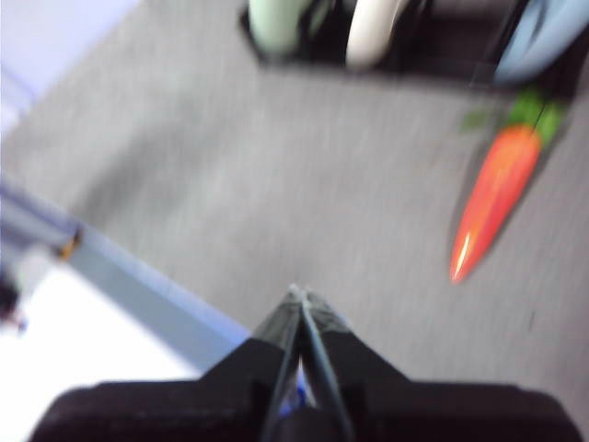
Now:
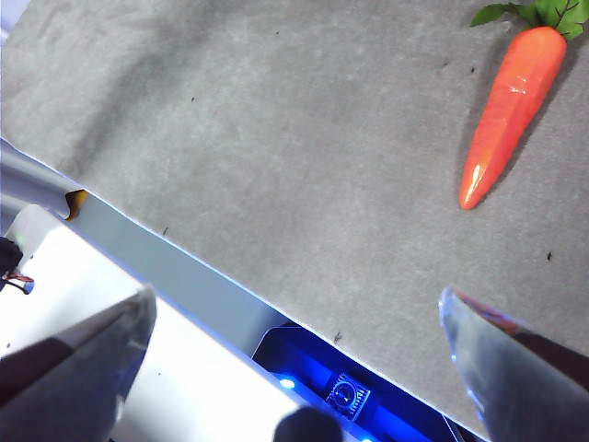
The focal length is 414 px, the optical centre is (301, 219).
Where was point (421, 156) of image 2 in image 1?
[413, 235]
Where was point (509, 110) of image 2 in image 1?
[490, 204]
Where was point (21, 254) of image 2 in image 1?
[20, 289]
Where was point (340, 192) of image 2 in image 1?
[339, 260]
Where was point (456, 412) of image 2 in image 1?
out of view
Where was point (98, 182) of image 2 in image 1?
[109, 227]
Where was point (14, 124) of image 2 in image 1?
[32, 168]
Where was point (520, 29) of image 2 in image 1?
[500, 141]
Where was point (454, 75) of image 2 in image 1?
[444, 171]
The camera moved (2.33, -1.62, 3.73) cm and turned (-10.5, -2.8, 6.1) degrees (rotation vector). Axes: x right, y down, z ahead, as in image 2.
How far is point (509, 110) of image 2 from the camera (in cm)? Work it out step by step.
Match in image 1: (490, 204)
Lens distortion: small
With the camera's turn undone = (490, 204) rotated by (10.5, 2.8, -6.1) degrees = (514, 103)
Parallax in y = 103 - 110 = -7 px, too small to triangulate
Depth ≈ 29.7 cm
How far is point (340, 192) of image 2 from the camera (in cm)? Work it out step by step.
Match in image 1: (339, 260)
Lens distortion: small
With the camera's turn undone = (339, 260) rotated by (10.5, 2.8, -6.1) degrees = (360, 179)
Parallax in x = 360 - 340 = 20 px
Pixels from centre = 360 - 301 = 59 px
Depth = (focal length · move right - pixels from centre · move ahead) / parallax = (414 · 2.33 - 59 · 3.73) / 20 = (964.62 - 220.07) / 20 = 744.55 / 20 = 37.2 cm
